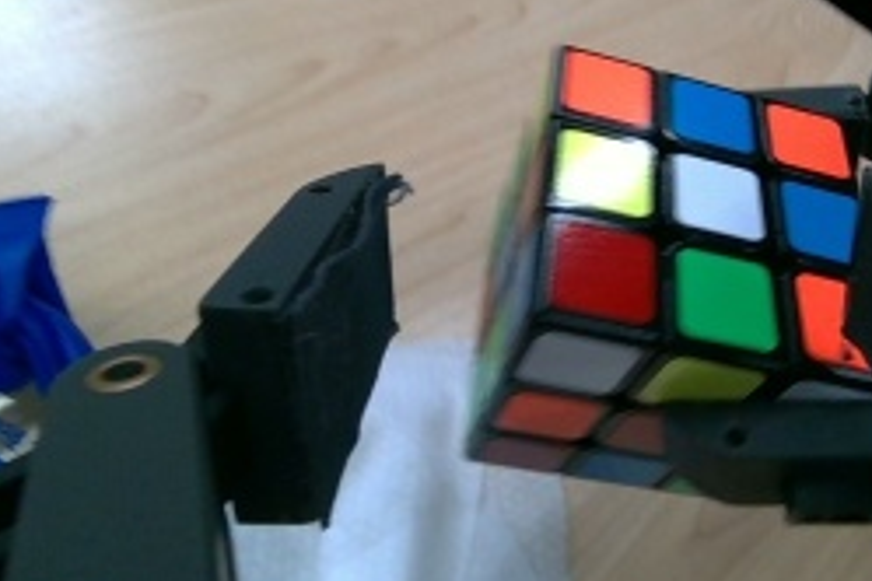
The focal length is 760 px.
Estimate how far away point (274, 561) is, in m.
0.180
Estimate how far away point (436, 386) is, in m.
0.224
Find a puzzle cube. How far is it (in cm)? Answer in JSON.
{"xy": [677, 225], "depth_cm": 11.2}
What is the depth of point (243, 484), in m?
0.075
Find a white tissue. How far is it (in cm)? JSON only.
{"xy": [439, 547], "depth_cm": 19.4}
